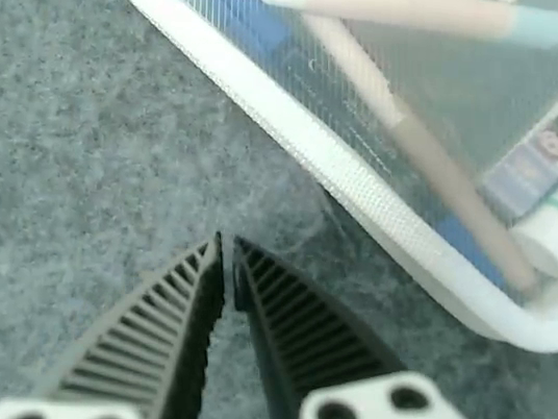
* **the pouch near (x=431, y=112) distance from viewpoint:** 0.15 m
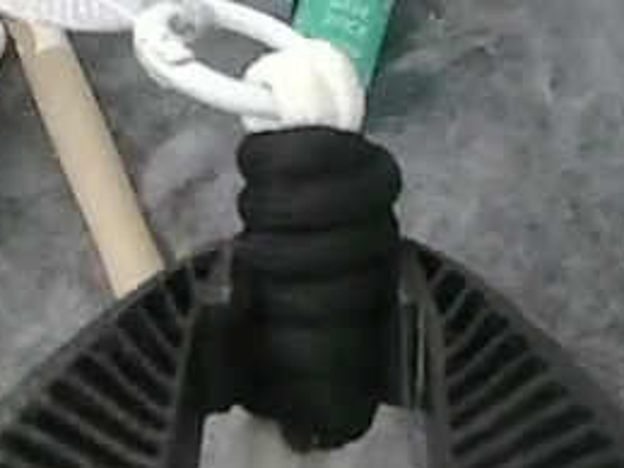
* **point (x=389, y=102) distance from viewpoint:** 0.24 m
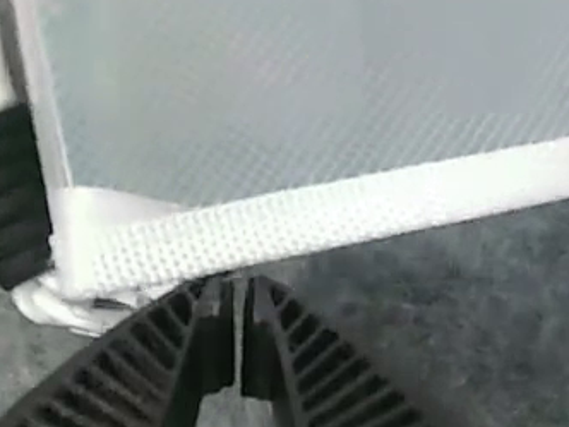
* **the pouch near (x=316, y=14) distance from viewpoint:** 0.15 m
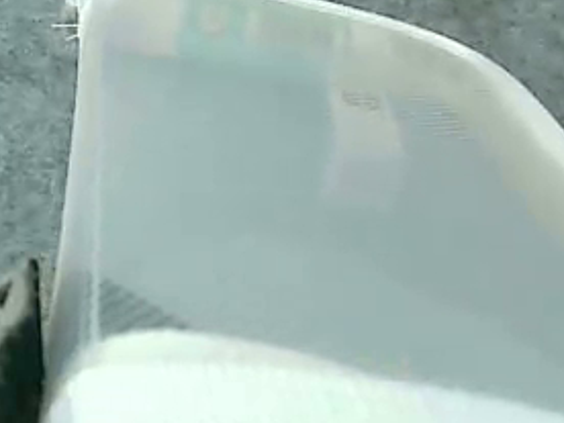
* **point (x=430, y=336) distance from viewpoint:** 0.25 m
